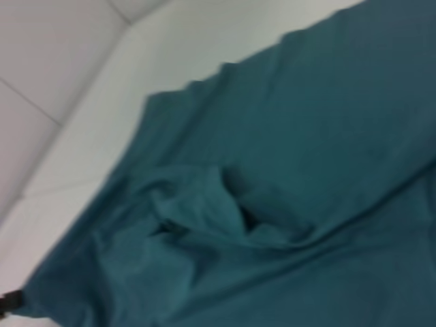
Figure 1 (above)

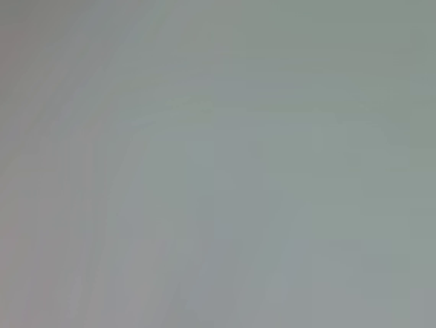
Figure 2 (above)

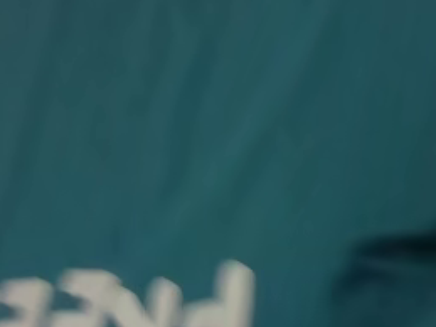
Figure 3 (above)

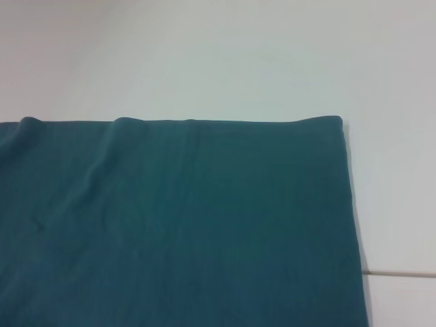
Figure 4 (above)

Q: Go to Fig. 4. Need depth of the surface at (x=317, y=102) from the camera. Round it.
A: Depth: 0.47 metres.
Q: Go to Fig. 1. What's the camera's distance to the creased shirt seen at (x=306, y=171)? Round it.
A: It's 0.39 metres away.
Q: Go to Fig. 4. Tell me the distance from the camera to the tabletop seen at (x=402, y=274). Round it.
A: 0.31 metres, roughly.
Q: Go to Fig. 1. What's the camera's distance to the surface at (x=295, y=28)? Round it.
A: 0.57 metres.
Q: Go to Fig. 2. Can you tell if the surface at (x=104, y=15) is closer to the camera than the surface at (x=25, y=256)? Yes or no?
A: no
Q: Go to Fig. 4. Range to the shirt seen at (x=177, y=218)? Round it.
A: Estimated at 0.37 metres.
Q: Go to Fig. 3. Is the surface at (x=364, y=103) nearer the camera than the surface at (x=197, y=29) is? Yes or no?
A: yes
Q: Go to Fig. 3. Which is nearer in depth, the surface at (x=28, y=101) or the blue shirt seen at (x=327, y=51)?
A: The blue shirt seen at (x=327, y=51) is closer to the camera.
